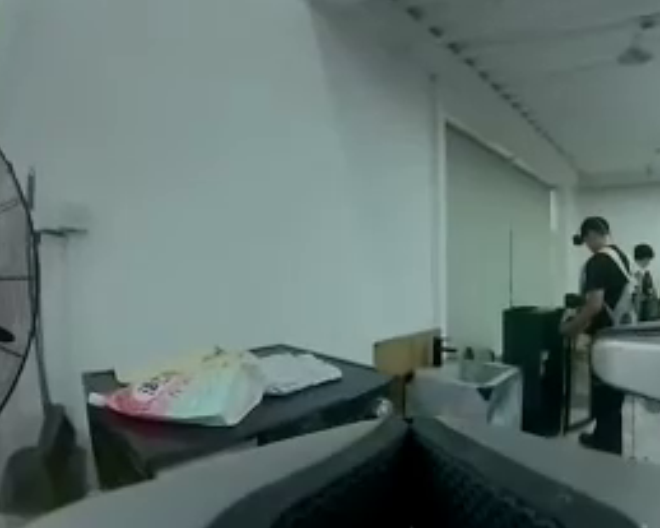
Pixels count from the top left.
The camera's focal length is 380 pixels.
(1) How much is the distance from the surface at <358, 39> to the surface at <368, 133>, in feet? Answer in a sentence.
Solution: The actual distance between the surface at <358, 39> and the surface at <368, 133> is close to 1.7 ft.
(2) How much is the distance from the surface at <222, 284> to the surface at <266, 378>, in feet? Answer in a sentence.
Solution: The actual distance between the surface at <222, 284> and the surface at <266, 378> is close to 2.2 ft.
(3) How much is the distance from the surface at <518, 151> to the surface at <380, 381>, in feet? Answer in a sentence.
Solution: The actual distance between the surface at <518, 151> and the surface at <380, 381> is close to 11.5 ft.
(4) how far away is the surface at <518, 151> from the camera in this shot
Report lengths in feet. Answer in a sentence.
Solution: Along the camera's viewing axis, the surface at <518, 151> is 11.5 ft out.
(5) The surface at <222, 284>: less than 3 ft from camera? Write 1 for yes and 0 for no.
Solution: 0
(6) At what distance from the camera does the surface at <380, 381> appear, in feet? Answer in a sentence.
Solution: From where the picture was taken, the surface at <380, 381> is about 2.8 ft away.
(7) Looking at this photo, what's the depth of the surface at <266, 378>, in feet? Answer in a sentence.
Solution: The range from the camera to the surface at <266, 378> is 2.6 ft.
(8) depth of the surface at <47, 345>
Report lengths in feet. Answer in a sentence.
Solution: Measured from the camera, the surface at <47, 345> is 3.3 ft away.
